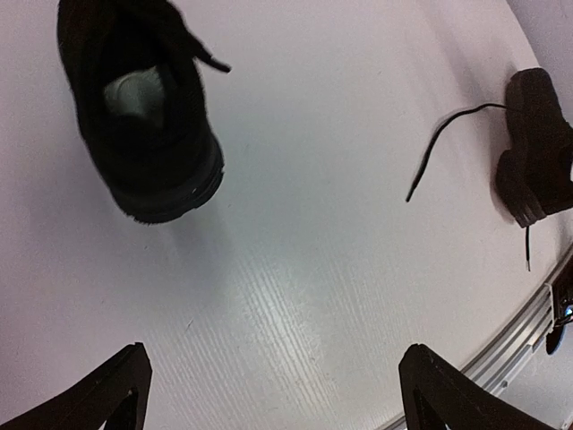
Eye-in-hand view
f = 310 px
1. How far are the pincers' tips from the shoe at x=128, y=51? Answer in centimeters.
The shoe at x=128, y=51 lies roughly 17.2 centimetres from the fingertips.
